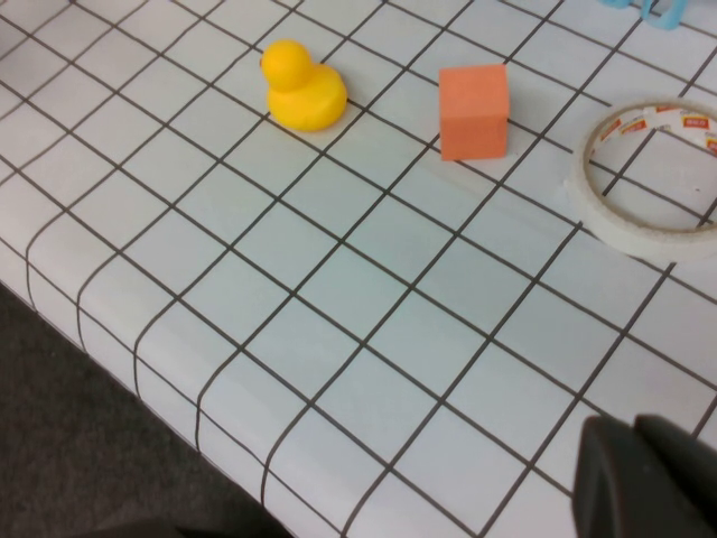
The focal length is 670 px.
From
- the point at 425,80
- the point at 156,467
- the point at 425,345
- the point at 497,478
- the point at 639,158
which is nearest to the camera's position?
the point at 497,478

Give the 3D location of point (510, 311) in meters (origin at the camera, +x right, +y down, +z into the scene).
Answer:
(0.080, 0.017, 0.339)

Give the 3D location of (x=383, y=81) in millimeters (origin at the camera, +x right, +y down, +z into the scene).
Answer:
(21, -121, 422)

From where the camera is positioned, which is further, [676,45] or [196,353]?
[676,45]

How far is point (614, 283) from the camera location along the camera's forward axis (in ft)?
1.113

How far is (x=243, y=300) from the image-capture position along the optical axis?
14.17 inches

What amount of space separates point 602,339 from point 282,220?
0.179 meters

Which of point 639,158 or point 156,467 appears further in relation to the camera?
point 156,467

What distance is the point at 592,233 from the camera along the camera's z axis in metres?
0.353

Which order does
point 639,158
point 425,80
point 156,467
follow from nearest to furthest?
point 639,158 < point 425,80 < point 156,467

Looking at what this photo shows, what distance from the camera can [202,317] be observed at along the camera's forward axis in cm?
35.8

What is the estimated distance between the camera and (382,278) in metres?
0.356

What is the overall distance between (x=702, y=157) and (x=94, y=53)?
1.263 ft

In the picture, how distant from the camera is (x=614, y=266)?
0.343 meters

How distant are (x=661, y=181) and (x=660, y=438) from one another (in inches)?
11.77

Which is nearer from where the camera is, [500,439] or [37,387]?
[500,439]

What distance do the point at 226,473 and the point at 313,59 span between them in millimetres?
260

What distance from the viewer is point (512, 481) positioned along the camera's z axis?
0.986 ft

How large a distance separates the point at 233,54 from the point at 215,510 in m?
0.859

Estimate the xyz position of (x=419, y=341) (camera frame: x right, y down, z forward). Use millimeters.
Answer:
(35, 32, 337)

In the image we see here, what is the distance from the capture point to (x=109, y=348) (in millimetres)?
376

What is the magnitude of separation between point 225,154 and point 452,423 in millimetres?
210

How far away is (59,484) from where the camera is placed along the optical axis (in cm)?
116.3
